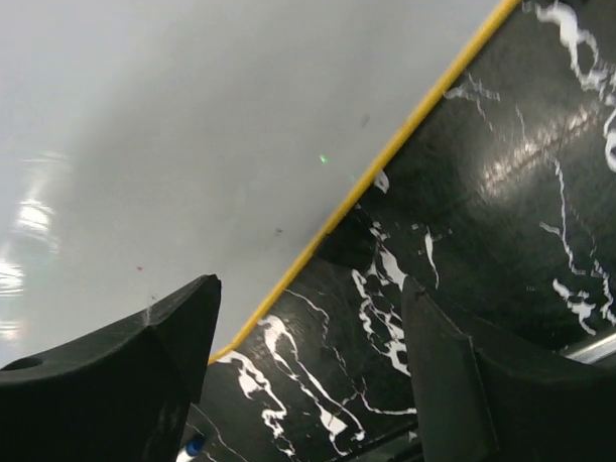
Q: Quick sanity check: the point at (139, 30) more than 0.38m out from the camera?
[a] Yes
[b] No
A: [b]
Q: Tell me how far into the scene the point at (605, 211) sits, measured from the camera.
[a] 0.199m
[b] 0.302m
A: [a]
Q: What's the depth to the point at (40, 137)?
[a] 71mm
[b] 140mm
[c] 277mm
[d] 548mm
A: [c]
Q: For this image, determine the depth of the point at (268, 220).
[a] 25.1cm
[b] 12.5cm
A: [a]
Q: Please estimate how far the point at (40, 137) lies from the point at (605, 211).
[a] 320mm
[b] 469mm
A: [a]
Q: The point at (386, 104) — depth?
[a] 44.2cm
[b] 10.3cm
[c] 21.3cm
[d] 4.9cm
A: [c]
